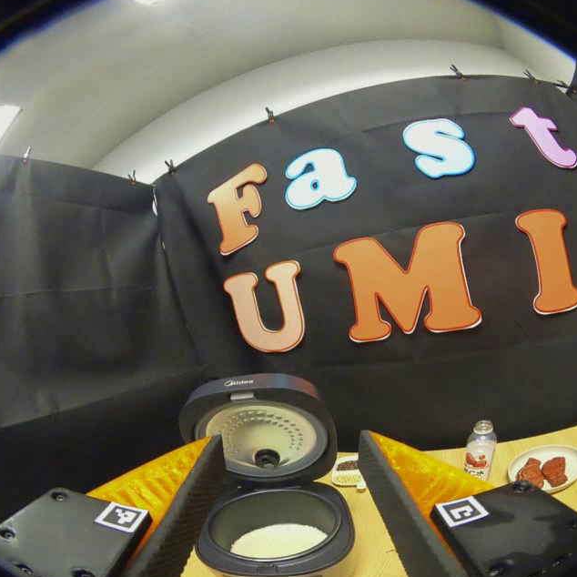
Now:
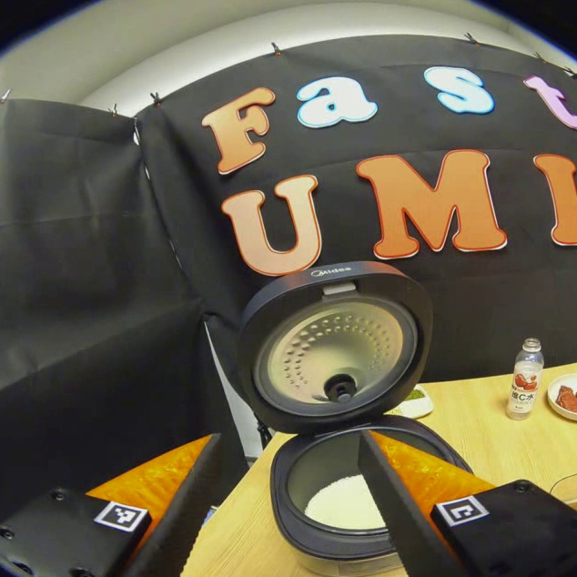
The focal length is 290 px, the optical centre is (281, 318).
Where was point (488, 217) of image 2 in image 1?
[461, 295]
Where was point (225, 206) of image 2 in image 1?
[226, 285]
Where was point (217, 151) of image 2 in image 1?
[219, 231]
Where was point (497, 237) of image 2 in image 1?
[470, 315]
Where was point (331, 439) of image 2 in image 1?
[258, 494]
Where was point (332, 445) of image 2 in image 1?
[259, 499]
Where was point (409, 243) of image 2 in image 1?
[381, 326]
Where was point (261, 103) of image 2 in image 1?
[255, 181]
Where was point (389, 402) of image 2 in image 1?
[312, 473]
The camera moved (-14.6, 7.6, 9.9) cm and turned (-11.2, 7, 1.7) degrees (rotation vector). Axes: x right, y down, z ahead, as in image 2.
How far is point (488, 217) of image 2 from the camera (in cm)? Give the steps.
Same point in image 1: (461, 295)
Lens distortion: too large to triangulate
Depth ~ 52.5 cm
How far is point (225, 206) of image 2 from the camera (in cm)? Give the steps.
Same point in image 1: (226, 285)
Lens distortion: too large to triangulate
Depth ~ 85.4 cm
